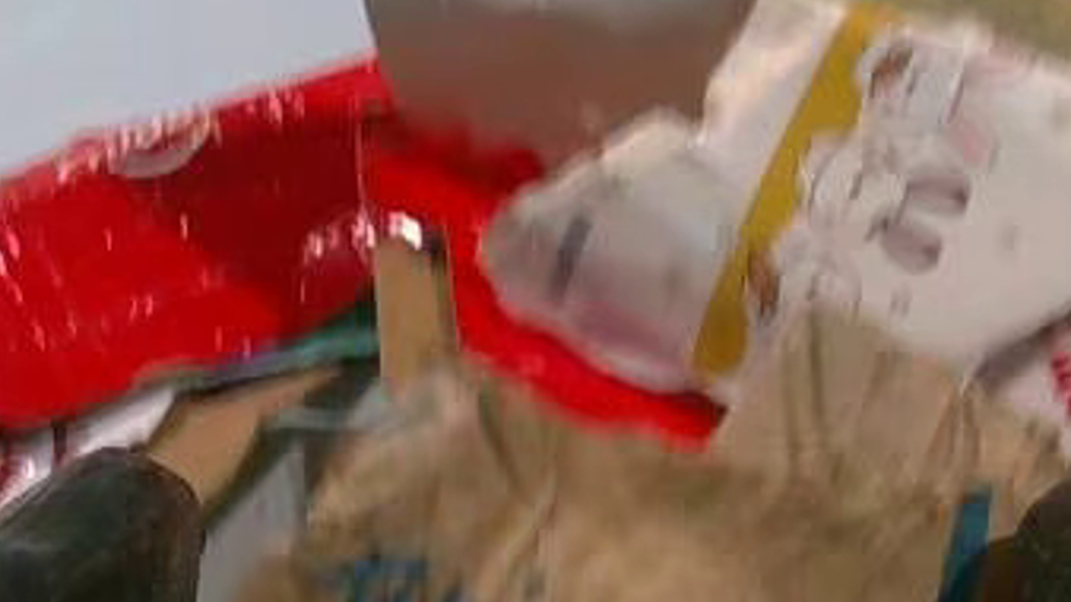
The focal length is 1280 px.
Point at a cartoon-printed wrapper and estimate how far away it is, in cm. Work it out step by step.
Pixel: (910, 175)
Edges: (730, 55), (980, 359)
Apparent span = √((980 − 730)² + (359 − 55)²) = 394 px
True span ≈ 5.8 cm
Distance from the camera = focal length × true span / apparent span = 1280 × 5.8 / 394 = 18.8 cm
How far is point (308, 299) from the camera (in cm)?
25.0
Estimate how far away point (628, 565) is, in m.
0.100
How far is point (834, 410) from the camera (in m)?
0.106
